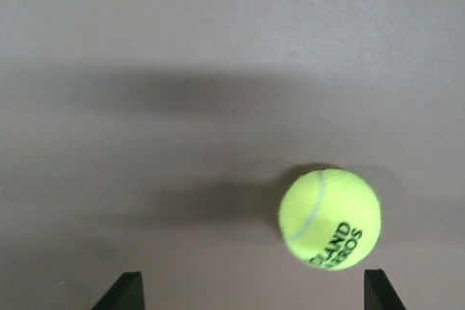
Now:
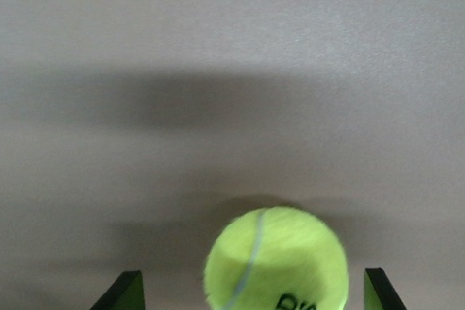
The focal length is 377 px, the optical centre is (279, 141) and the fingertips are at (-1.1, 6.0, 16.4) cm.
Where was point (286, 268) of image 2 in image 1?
[342, 207]
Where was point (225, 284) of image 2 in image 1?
[299, 218]
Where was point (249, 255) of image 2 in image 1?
[316, 198]
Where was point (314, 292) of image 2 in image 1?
[360, 223]
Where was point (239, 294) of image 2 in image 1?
[309, 224]
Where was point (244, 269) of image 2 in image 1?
[313, 208]
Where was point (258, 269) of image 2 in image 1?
[323, 208]
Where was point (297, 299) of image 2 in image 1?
[350, 226]
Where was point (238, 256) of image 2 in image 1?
[308, 199]
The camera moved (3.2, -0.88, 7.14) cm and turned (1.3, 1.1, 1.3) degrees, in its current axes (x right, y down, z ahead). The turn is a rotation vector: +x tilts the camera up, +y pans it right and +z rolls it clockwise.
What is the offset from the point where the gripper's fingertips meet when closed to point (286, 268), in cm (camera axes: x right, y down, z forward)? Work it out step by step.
In image 1: (342, 207)
Lens distortion: small
Without the rotation = (342, 207) rotated by (-1.3, -1.1, -1.3) degrees = (336, 214)
Shift in y = 214 - 268 = -54 px
Pixels from centre = 214 - 141 = 73 px
Depth = (focal length * move down - pixels from centre * move ahead) / shift = (377 * (-0.88) - 73 * 7.14) / (-54) = (-331.76 - 521.22) / (-54) = -852.98 / (-54) = 15.8 cm
Right of the camera = (x - centre x) * depth / focal length = (286 - 279) * 15.8 / 377 = 0.3 cm
Down from the camera = (y - centre y) * depth / focal length = (268 - 141) * 15.8 / 377 = 5.3 cm
From the fingertips = (right, down, depth) - fingertips = (0.3, 5.3, 15.8) - (-1.1, 6.0, 16.4) = (1.4, -0.7, -0.6) cm
Between the fingers? yes
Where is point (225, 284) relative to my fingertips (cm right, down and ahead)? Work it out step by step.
In image 1: (299, 218)
Lens distortion: small
Without the rotation = (299, 218) rotated by (-1.3, -1.1, -1.3) degrees = (294, 226)
Shift in x = 294 - 225 = 69 px
Pixels from centre = 294 - 279 = 15 px
Depth = (focal length * move right - pixels from centre * move ahead) / shift = (377 * 3.2 - 15 * 7.14) / 69 = (1206.4 - 107.1) / 69 = 1099.3 / 69 = 15.9 cm
Right of the camera = (x - centre x) * depth / focal length = (225 - 279) * 15.9 / 377 = -2.3 cm
Down from the camera = (y - centre y) * depth / focal length = (284 - 141) * 15.9 / 377 = 6.0 cm
From the fingertips = (right, down, depth) - fingertips = (-2.3, 6.0, 15.9) - (-1.1, 6.0, 16.4) = (-1.2, 0.0, -0.5) cm
Between the fingers? yes
